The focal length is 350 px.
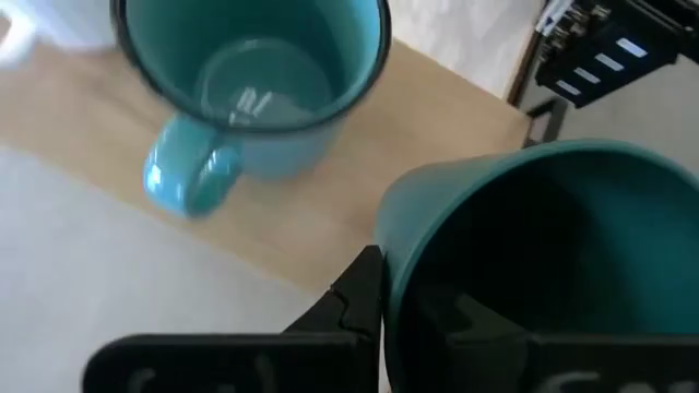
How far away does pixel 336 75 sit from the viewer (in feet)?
0.728

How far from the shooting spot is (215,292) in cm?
37.6

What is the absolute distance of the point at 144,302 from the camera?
0.353m

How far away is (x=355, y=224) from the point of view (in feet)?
0.784

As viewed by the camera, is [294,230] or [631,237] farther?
[294,230]

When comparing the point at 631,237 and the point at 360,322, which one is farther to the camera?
the point at 631,237

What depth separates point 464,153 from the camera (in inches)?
10.39

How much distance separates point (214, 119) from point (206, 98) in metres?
0.102

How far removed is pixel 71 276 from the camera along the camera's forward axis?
33.9cm

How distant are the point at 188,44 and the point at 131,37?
0.065m

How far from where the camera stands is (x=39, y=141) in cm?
20.5

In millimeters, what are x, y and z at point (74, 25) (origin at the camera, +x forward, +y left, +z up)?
(192, 153, 96)

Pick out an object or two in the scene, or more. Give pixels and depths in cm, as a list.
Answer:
- teal mug (251, 75): 23.0 cm

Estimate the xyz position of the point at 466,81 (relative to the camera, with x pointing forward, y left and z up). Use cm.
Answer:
(27.1, -8.8, 9.1)

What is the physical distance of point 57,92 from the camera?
210 millimetres

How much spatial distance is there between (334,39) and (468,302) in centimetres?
18.0

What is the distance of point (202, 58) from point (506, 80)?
18.48 inches
